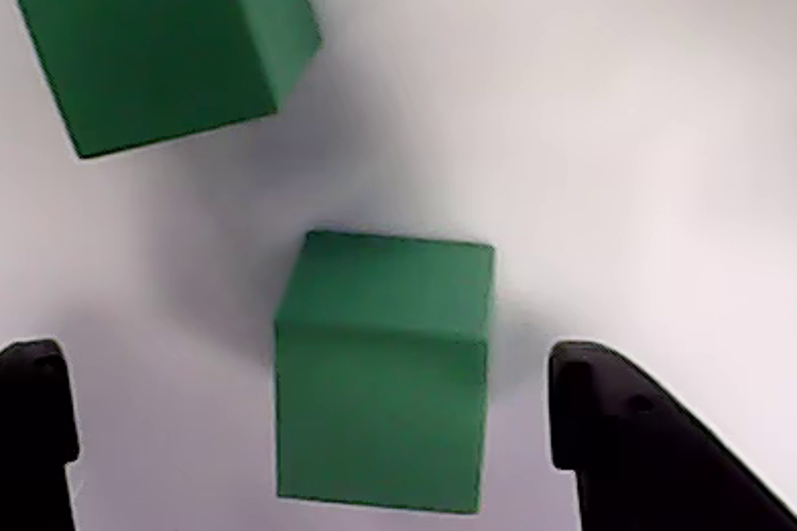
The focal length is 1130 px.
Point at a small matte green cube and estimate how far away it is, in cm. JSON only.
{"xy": [381, 318], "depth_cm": 10.5}
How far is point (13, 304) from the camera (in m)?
0.127
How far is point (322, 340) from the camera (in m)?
0.104
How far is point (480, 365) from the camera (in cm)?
10.3
